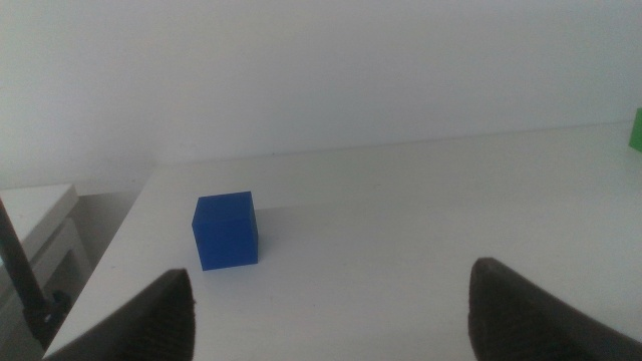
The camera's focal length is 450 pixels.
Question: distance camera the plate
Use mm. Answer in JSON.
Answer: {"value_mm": null}

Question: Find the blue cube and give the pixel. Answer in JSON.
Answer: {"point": [226, 231]}

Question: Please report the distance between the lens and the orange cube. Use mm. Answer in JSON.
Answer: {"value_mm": null}

